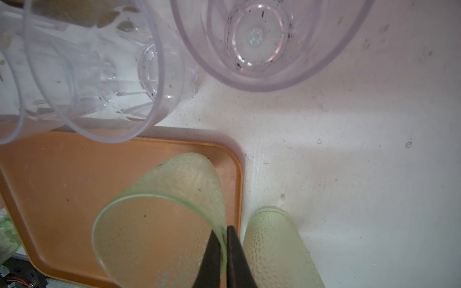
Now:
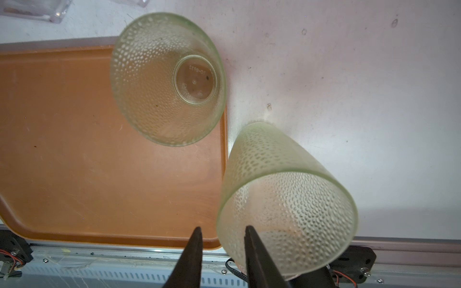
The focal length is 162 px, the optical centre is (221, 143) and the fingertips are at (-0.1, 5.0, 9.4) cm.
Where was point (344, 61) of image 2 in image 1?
[358, 169]
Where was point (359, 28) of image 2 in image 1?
[373, 145]
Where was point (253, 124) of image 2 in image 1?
[266, 213]
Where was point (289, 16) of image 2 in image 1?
[306, 128]
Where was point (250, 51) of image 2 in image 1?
[268, 150]
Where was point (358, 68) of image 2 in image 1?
[371, 176]
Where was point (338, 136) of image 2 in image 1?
[350, 231]
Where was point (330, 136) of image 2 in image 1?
[342, 230]
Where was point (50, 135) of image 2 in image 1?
[82, 193]
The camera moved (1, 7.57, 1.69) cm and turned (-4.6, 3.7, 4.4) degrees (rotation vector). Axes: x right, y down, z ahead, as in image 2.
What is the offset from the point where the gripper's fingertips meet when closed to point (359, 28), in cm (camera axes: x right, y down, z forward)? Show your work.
Match in image 1: (373, 145)
Lens distortion: small, but non-square pixels can throw off triangulation
Estimated depth ≈ 14.7 cm
Right of the camera ≈ 12.6 cm
Down from the camera ≈ -9.8 cm
Offset = (right, down, depth) - fingertips = (12.6, -9.8, 14.7) - (-0.1, 5.0, 9.4) = (12.7, -14.8, 5.3) cm
Would the fingertips close on that exact spot? no
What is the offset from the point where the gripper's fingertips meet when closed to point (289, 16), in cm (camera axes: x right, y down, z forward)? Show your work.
Match in image 1: (306, 128)
Lens distortion: small
Corrected for the turn = (306, 128) rotated by (4.6, -3.7, -4.4) degrees = (292, 109)
Parallax in y = 109 - 16 = 93 px
Pixels from centre = 109 - 143 = -34 px
Depth = (focal length * move down - pixels from centre * move ahead) / parallax = (162 * 7.57 - (-34) * 1.69) / 93 = (1226.34 - (-57.46)) / 93 = 1283.8 / 93 = 13.8 cm
Right of the camera ≈ 5.9 cm
Down from the camera ≈ -10.1 cm
Offset = (right, down, depth) - fingertips = (5.9, -10.1, 13.8) - (-0.1, 5.0, 9.4) = (6.0, -15.1, 4.4) cm
Would the fingertips close on that exact spot? no
